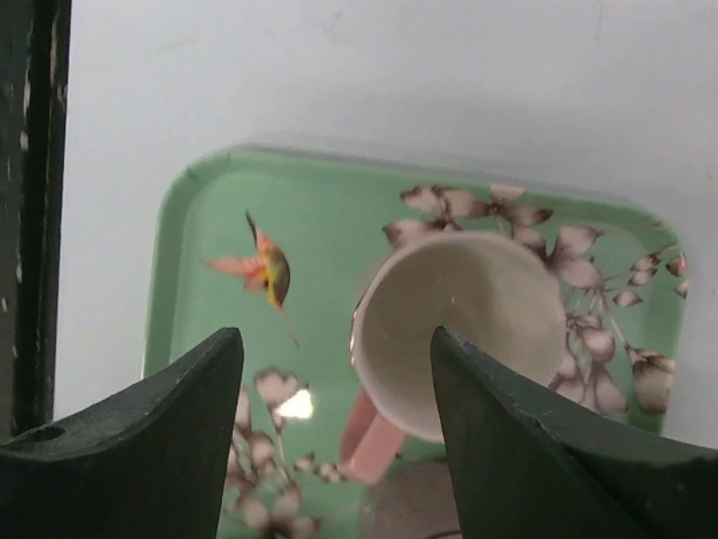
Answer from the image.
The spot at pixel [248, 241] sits 305 mm from the camera.
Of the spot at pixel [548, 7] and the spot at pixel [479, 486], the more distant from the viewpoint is the spot at pixel [548, 7].
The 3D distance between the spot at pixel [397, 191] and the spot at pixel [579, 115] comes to 120 mm.
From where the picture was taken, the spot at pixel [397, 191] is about 308 mm away.
